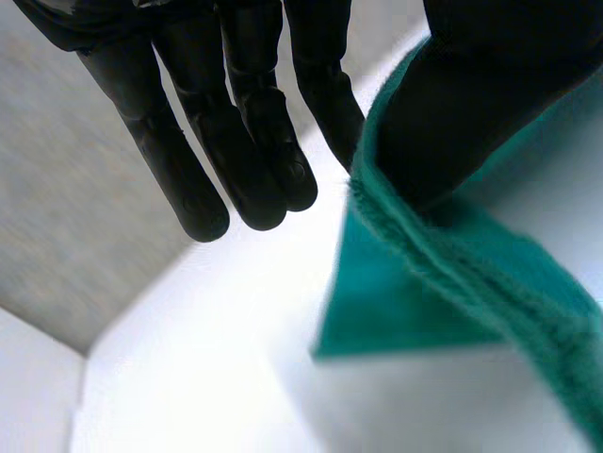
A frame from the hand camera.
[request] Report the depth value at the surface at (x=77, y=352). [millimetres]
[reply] 669 millimetres
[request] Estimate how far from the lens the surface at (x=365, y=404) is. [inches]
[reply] 10.6 inches
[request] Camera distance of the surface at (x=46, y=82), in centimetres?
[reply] 56.6 centimetres
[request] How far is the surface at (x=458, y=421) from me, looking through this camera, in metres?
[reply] 0.228 metres
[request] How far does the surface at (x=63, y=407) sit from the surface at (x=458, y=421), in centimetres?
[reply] 56.0 centimetres
